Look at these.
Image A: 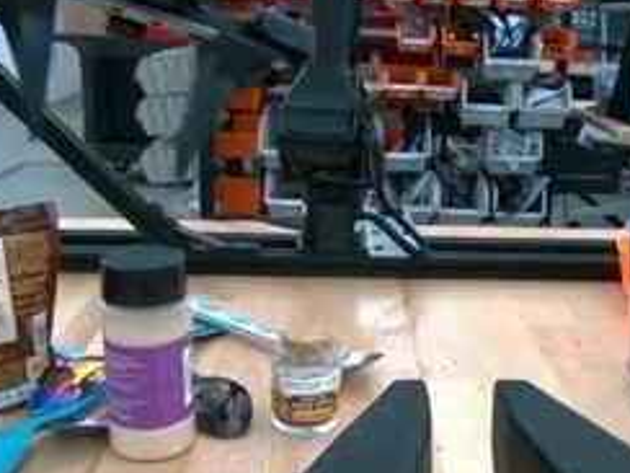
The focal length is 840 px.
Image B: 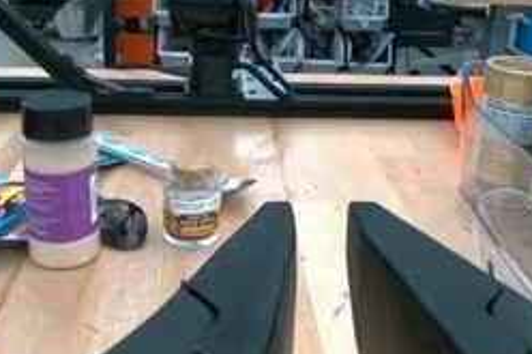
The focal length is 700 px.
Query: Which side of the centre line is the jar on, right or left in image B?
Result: left
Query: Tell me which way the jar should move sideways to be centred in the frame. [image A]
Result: right
